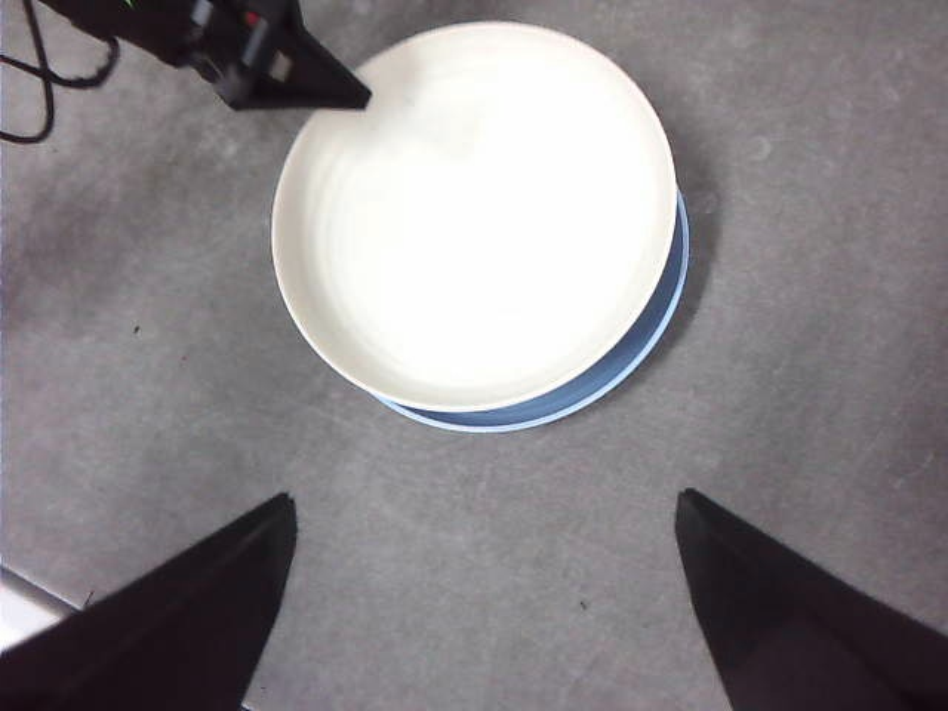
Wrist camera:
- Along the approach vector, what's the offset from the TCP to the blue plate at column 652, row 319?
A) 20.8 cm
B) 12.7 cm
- A
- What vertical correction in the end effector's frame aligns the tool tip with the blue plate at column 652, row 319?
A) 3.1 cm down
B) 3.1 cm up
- A
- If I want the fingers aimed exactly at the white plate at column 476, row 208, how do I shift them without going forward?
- 0.6 cm to the left and 1.4 cm up
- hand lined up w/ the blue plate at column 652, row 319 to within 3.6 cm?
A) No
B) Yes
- A
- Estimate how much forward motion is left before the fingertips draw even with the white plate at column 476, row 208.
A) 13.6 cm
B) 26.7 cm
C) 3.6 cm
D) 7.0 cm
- B
